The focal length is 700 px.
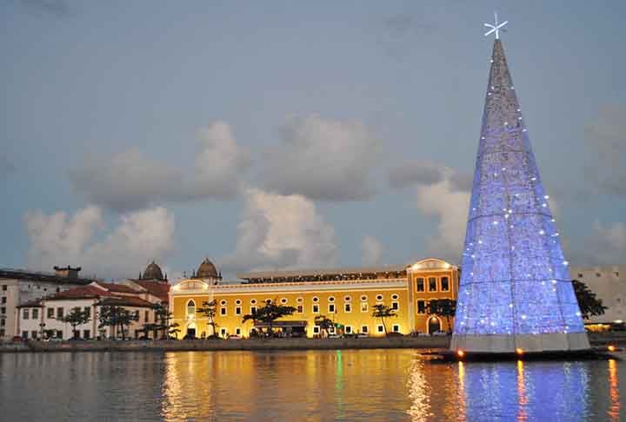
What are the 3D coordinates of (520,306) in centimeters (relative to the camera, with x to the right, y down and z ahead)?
(1030, 477, 3488)

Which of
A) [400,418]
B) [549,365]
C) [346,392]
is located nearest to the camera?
[400,418]

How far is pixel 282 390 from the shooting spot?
26297 millimetres

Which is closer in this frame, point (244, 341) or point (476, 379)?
point (476, 379)

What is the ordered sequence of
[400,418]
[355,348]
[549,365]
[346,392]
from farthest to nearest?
[355,348], [549,365], [346,392], [400,418]

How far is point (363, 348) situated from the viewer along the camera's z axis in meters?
71.1

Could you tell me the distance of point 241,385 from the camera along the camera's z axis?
2861cm

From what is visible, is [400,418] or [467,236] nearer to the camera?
[400,418]

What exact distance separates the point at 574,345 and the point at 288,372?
14476 millimetres

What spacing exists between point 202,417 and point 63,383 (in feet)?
51.0

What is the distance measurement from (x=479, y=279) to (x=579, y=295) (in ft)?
143

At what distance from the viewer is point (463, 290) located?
36875mm

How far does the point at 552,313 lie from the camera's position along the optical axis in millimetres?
34969

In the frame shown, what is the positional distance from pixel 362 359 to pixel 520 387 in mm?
24805

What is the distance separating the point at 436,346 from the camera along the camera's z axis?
229 ft

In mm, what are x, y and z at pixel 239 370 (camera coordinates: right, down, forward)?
(-4086, 8874, 39062)

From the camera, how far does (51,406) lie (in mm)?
22875

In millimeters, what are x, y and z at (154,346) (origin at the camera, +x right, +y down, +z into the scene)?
(-17990, 15427, 79625)

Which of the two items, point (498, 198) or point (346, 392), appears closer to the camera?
point (346, 392)

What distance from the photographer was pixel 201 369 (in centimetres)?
4041

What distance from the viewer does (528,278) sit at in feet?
115

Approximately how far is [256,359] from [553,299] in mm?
25269

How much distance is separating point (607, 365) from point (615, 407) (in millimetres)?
16802
